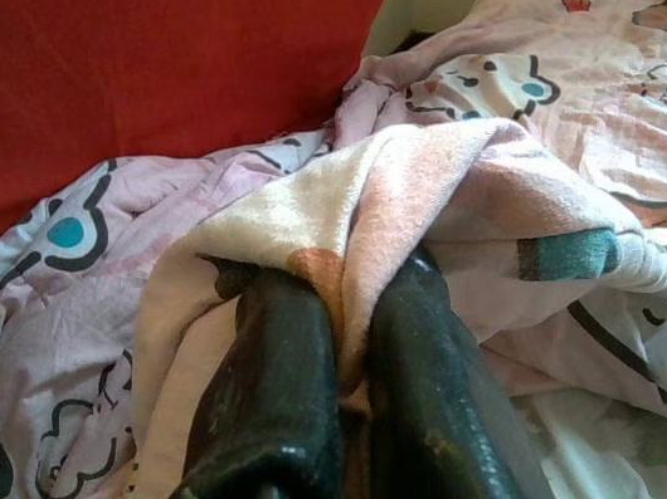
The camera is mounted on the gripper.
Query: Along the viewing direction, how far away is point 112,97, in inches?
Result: 14.5in
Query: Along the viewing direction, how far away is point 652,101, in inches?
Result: 22.7in
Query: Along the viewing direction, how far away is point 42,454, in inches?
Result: 13.0in
